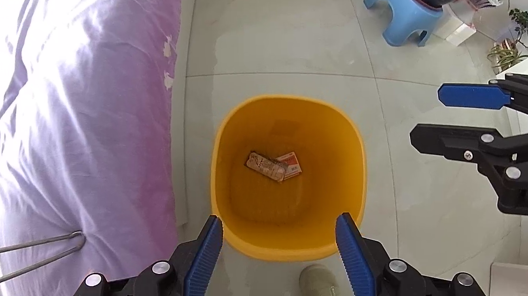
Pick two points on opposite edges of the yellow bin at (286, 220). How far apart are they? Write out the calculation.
Real size ≈ 22.2 cm
Opposite edges: (286, 261), (291, 95)
Apparent size = √((291 - 286)² + (261 - 95)²) = 166 px
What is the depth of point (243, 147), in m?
0.497
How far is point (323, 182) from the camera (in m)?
0.480
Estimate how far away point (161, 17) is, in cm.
27.1
